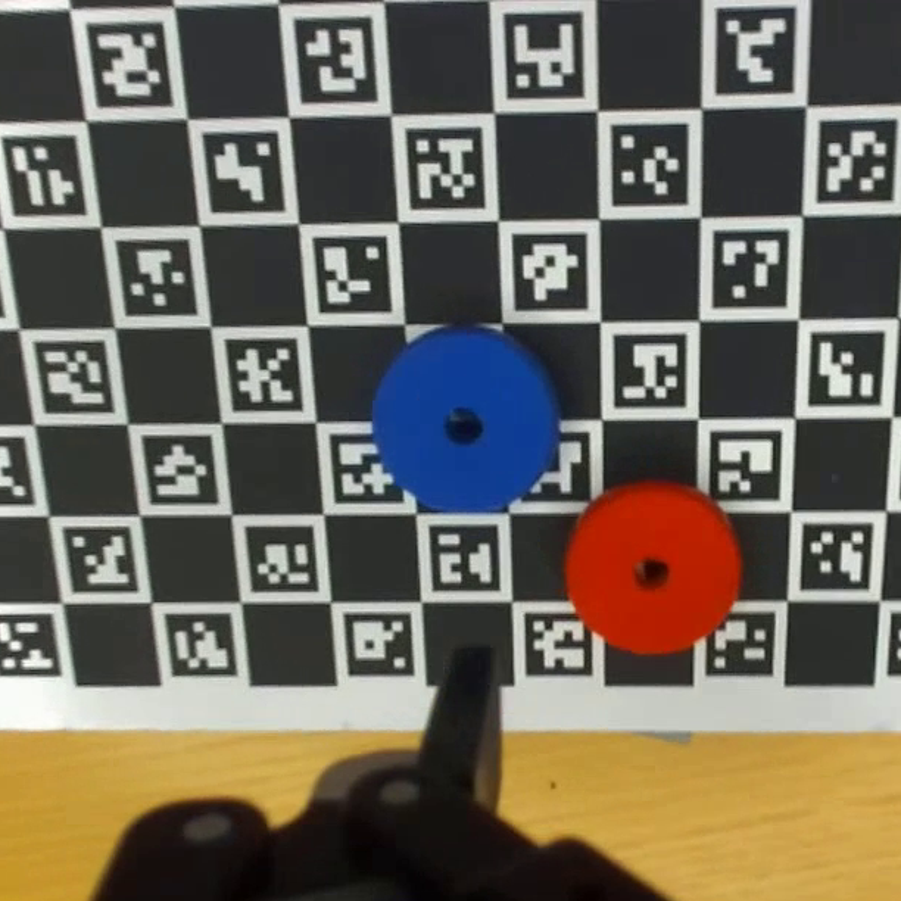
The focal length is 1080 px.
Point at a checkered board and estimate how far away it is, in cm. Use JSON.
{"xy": [158, 705], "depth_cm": 24.7}
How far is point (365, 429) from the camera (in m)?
0.228
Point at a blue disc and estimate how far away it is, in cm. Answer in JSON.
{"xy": [429, 392], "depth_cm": 21.5}
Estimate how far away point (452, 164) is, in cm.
21.2
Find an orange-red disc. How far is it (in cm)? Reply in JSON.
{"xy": [680, 524], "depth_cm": 22.0}
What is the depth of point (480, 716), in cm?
13.3
